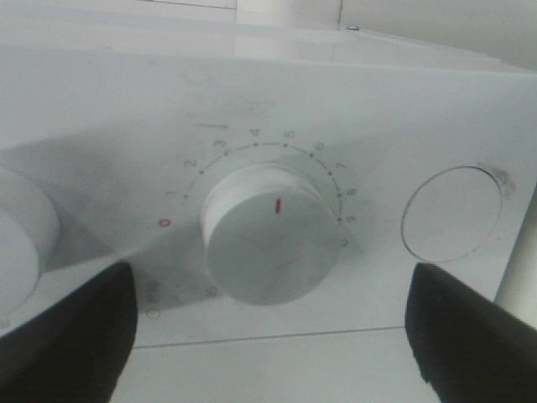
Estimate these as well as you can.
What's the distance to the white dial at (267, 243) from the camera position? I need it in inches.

4.3 inches

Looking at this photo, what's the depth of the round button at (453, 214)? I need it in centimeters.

13.7 centimeters

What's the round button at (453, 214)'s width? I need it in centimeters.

3.5 centimeters

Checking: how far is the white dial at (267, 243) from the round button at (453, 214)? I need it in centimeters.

6.7 centimeters

